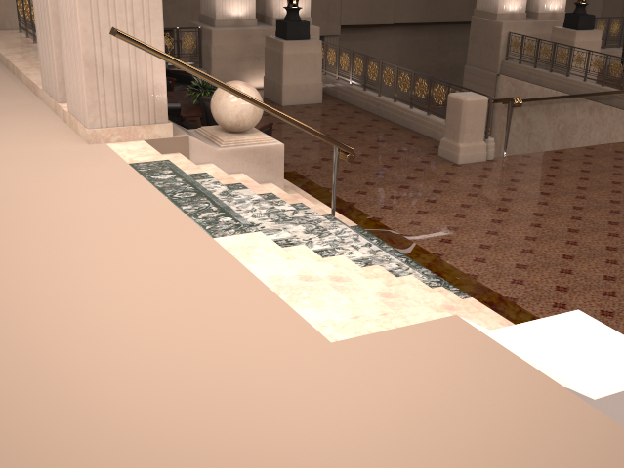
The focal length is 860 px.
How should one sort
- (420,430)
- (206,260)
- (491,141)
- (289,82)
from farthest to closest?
(289,82) > (491,141) > (206,260) > (420,430)

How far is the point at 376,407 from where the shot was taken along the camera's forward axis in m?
3.66

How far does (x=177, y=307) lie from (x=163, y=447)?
4.20 feet

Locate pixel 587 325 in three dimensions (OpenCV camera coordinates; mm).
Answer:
(1572, 518, 4813)

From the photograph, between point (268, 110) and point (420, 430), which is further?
point (268, 110)

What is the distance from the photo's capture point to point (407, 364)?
402cm

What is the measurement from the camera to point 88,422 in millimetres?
3505

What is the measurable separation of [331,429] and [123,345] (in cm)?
120

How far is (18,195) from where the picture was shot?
618 centimetres

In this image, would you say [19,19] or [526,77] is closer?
[19,19]

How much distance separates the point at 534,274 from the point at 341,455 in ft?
15.4

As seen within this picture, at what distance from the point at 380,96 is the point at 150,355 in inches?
387

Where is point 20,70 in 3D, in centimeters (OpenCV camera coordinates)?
(-315, -175, 975)

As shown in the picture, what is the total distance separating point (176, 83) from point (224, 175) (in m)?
5.94

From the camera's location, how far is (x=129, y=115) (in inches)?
299

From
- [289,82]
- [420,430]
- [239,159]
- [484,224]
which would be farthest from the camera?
[289,82]

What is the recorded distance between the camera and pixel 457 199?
31.4 ft

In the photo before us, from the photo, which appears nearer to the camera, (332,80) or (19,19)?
(19,19)

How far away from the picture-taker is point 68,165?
6907 millimetres

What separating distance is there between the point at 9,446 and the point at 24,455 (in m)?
0.10

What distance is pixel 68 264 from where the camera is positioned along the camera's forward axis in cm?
504

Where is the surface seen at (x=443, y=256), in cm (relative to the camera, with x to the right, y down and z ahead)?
(122, 21, 793)

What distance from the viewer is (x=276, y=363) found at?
4006 mm
